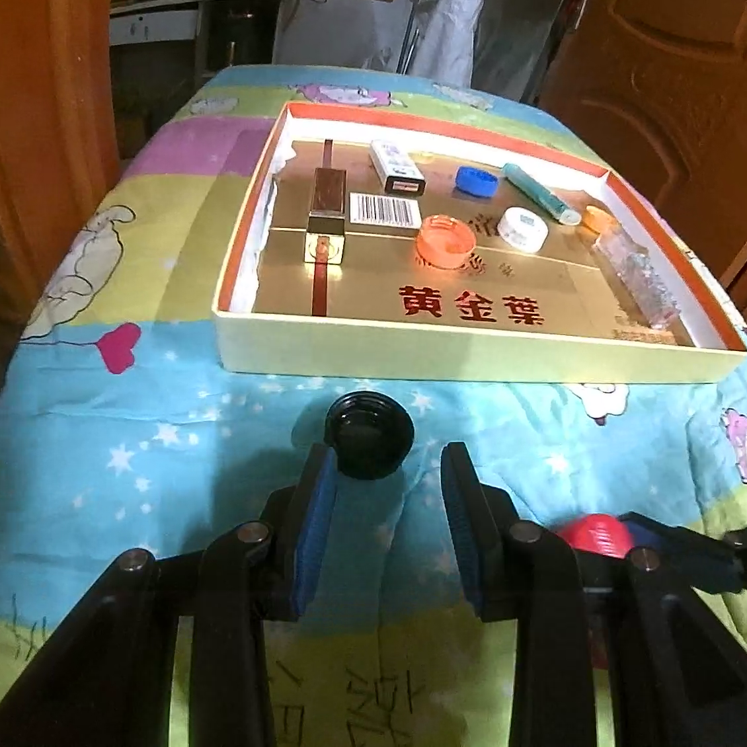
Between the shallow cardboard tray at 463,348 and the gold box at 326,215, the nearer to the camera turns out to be the shallow cardboard tray.
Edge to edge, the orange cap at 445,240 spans 3 centimetres.
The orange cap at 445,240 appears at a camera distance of 21 centimetres.
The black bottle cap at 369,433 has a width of 3 centimetres.
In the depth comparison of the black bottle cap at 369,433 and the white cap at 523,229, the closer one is the black bottle cap.
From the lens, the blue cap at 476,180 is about 26 centimetres away.
